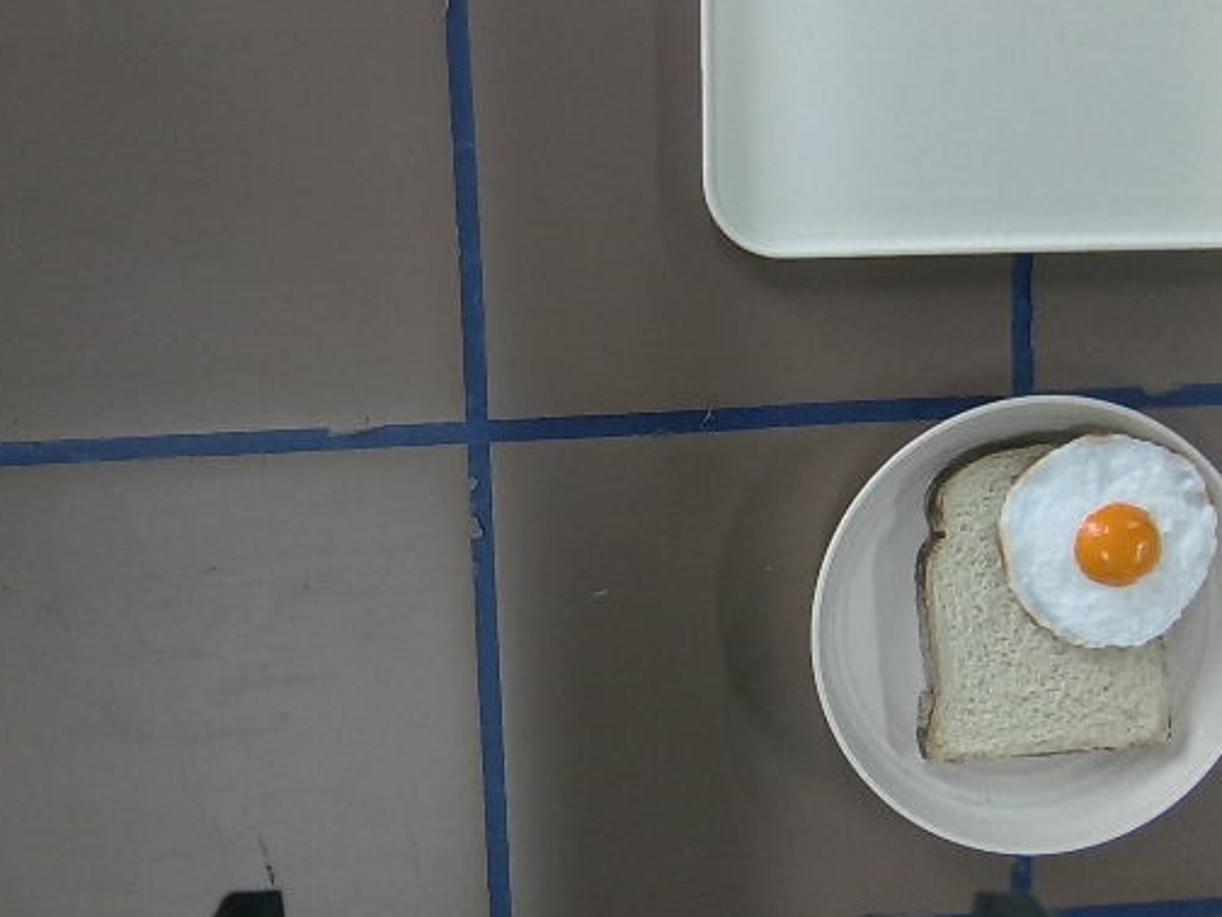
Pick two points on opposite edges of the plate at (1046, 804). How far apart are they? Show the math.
Actual size ≈ 19.9 cm
Edges: (1040, 396), (1040, 852)
Size in the image = 852 - 396 = 456 px
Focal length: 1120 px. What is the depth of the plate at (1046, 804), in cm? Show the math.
Distance = focal length × actual size / size in the image = 1120 × 19.9 / 456 = 48.9 cm
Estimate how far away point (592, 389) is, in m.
0.490
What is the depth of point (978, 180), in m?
0.483
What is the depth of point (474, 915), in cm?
51.3
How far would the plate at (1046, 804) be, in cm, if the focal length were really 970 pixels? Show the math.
Distance = focal length × actual size / size in the image = 970 × 19.9 / 456 = 42.3 cm
